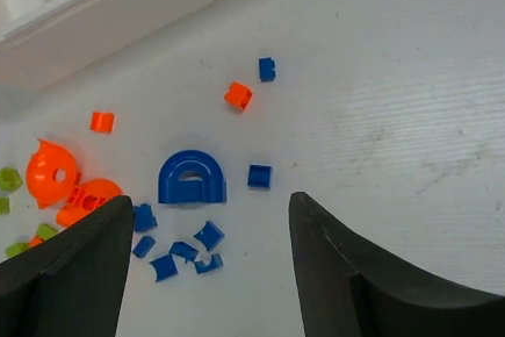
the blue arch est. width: 0.048 metres
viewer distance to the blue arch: 0.339 metres
